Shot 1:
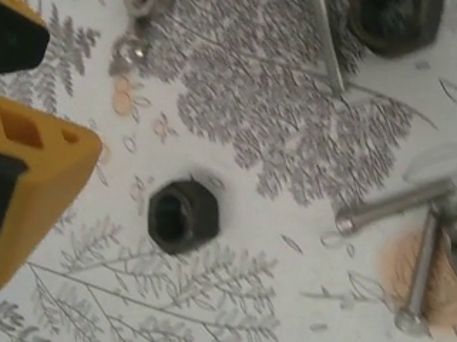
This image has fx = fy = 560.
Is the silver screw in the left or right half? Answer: Right.
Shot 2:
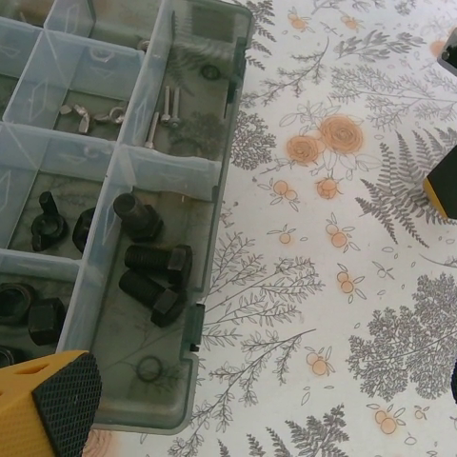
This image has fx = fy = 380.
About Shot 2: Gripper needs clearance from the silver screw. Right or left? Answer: Right.
